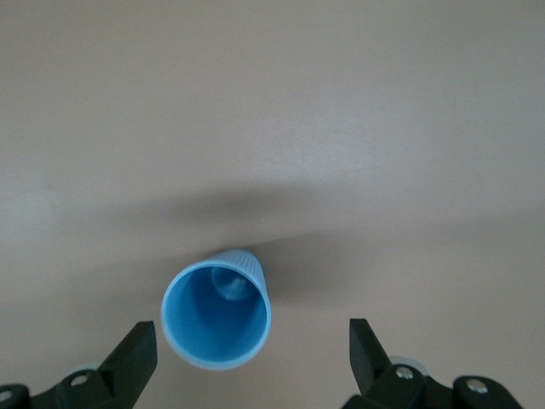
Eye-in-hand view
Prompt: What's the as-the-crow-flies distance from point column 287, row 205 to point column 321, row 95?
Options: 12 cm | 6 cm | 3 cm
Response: 12 cm

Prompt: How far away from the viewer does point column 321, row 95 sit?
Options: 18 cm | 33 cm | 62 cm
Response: 33 cm

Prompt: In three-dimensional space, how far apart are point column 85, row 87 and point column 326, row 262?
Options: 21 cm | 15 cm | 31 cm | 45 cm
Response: 31 cm

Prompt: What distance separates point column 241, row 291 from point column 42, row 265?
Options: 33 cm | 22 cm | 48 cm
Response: 22 cm

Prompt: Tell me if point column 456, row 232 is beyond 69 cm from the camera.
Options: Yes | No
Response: No

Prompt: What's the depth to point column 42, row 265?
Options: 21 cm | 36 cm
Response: 36 cm

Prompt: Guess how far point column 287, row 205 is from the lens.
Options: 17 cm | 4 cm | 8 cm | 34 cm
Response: 34 cm

